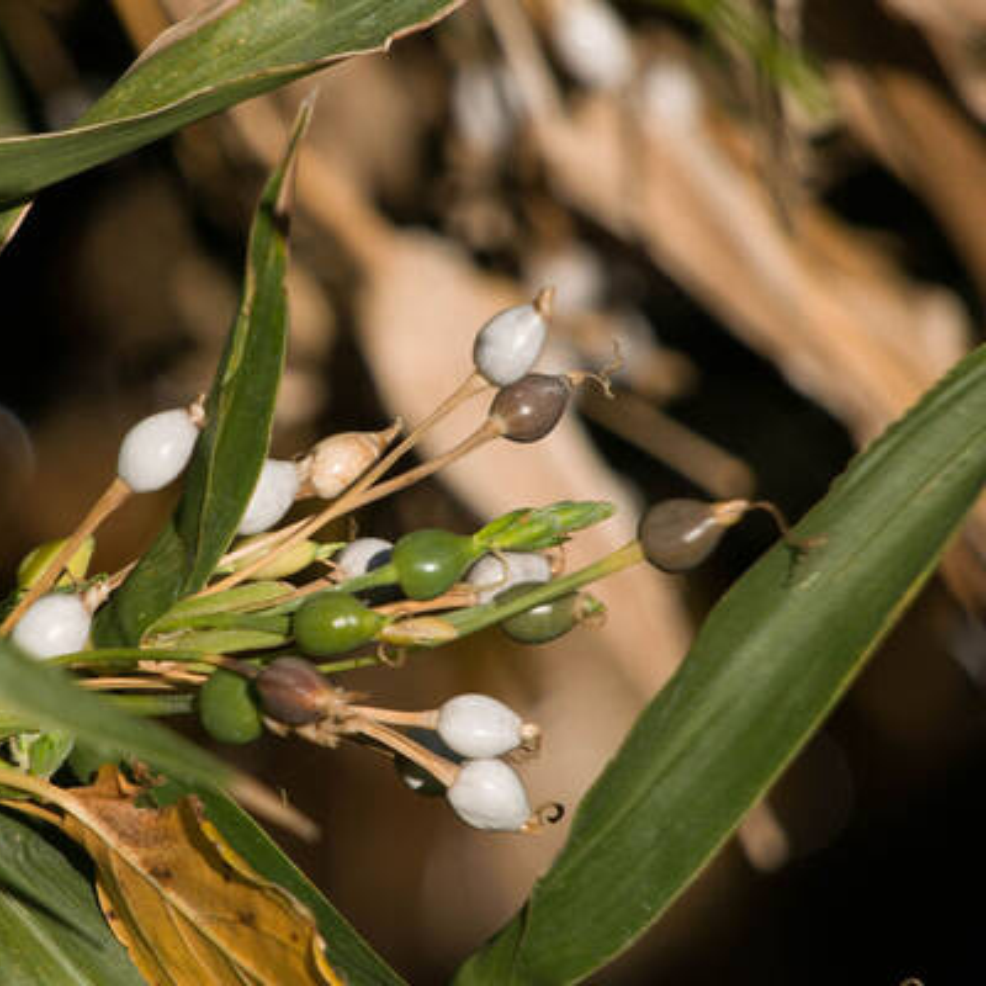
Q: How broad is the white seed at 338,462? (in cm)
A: ~0.6 cm
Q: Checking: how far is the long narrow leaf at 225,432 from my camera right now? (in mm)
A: ~219 mm
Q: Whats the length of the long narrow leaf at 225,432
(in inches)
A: ~2.4 in
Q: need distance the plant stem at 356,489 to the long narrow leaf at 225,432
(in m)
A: ~0.016 m
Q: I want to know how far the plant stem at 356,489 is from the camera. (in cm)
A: ~22.4 cm
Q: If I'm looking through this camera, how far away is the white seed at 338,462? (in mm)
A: ~226 mm
